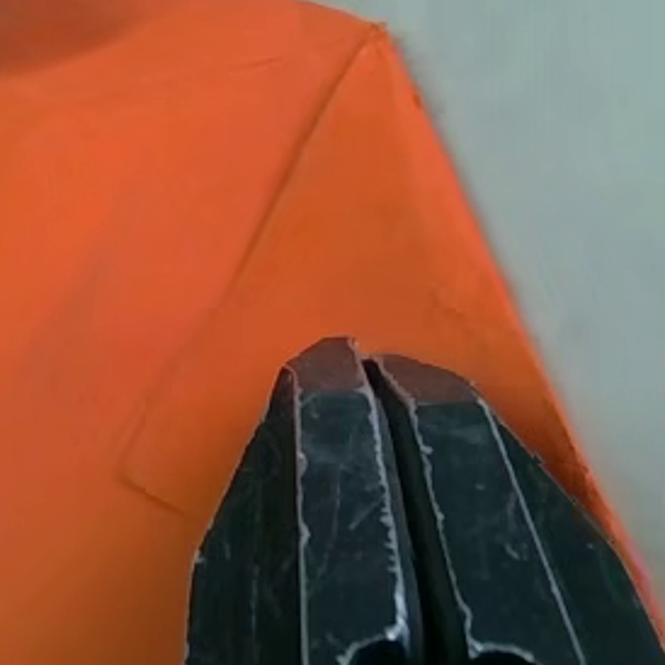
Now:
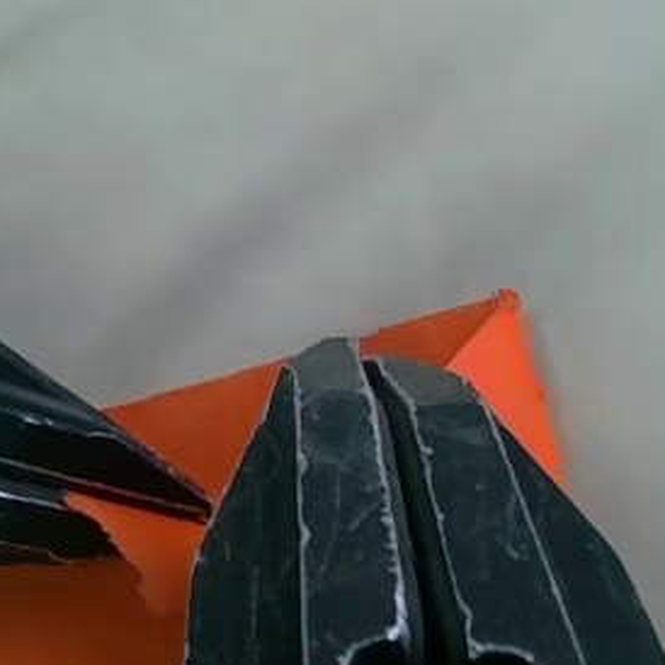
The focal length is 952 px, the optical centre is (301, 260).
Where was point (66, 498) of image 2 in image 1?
moved
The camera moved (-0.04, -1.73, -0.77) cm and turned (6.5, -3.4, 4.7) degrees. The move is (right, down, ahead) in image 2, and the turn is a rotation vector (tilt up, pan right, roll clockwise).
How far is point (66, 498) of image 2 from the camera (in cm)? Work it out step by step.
Match in image 1: it moved, so can't triangulate
Estimated depth ≈ 11.5 cm
